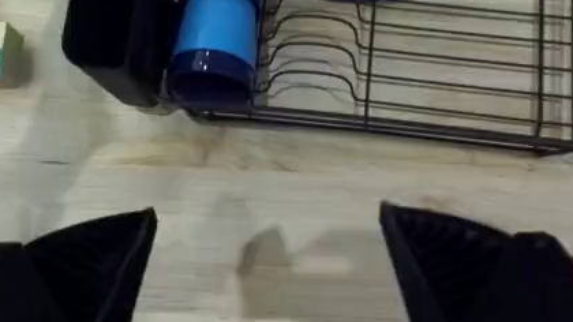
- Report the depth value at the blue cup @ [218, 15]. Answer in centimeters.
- Approximately 42.0 centimeters.
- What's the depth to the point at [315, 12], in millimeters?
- Roughly 518 millimeters from the viewpoint.
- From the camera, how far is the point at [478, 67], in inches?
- That's 20.0 inches.
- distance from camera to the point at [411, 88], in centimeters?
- Roughly 50.2 centimeters from the viewpoint.
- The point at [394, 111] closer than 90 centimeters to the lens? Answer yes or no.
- Yes.
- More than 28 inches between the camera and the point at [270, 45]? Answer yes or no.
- No.
